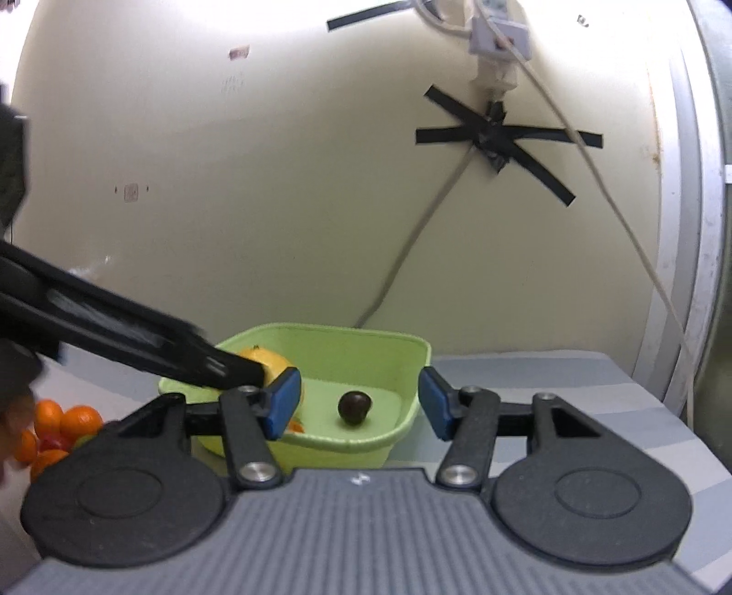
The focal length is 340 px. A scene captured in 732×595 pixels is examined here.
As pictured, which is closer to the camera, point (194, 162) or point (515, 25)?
point (515, 25)

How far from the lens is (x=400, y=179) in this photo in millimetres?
362

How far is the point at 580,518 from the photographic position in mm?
38

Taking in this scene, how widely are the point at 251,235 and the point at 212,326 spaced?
0.144 m

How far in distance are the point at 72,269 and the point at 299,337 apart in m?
0.513

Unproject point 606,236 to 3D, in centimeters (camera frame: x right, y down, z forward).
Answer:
(30.2, -7.3, 33.1)

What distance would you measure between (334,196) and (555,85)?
304 millimetres

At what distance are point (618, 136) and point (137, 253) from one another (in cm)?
69.5

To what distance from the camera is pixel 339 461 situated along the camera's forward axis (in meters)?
0.167

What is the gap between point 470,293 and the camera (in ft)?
1.248

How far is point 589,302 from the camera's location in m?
0.354

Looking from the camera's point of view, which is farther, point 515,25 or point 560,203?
point 560,203

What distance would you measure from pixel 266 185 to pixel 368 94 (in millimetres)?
163

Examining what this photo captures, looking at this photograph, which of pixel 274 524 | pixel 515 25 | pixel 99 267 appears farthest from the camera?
pixel 99 267

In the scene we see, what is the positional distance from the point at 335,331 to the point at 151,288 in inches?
12.84

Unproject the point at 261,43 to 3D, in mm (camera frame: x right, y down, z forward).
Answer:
(-126, -327, 339)

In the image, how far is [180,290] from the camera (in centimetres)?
44.7

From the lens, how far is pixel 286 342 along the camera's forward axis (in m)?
0.338

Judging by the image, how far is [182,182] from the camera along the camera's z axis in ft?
1.333

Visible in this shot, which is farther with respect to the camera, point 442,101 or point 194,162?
point 194,162

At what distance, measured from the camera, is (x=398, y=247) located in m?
0.382

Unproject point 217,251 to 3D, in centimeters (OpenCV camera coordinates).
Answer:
(-18.6, -5.8, 42.2)

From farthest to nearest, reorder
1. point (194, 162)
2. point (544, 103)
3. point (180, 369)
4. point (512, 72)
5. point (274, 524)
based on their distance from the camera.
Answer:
point (194, 162) → point (544, 103) → point (512, 72) → point (180, 369) → point (274, 524)
